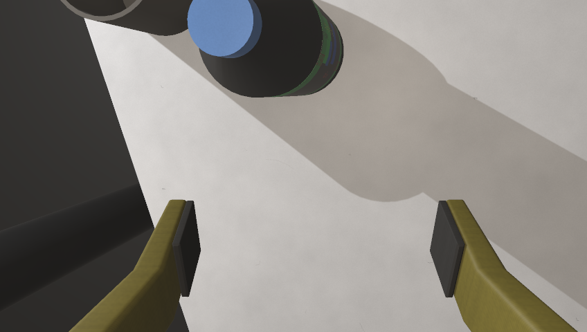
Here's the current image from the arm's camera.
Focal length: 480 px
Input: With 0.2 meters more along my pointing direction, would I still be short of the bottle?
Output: No
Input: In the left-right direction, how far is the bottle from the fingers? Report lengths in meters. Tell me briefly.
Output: 0.020 meters left, more or less.
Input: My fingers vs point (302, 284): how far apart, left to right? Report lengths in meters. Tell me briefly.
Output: Around 0.001 meters left.
